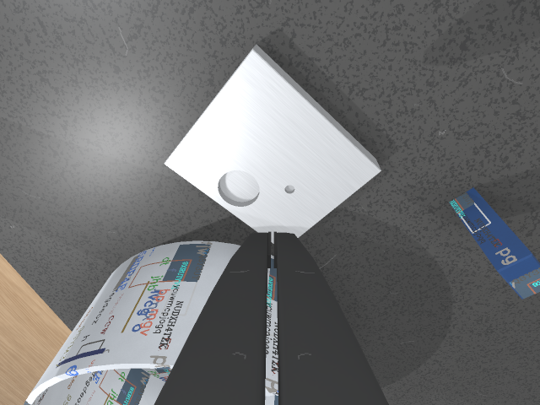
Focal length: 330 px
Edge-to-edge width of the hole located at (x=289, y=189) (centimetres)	0.7
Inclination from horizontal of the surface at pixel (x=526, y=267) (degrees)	0
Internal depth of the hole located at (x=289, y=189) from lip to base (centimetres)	0.3
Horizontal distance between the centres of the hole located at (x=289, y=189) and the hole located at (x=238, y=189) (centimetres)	3.4
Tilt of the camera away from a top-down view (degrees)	33
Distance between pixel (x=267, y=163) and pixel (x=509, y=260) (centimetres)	14.5
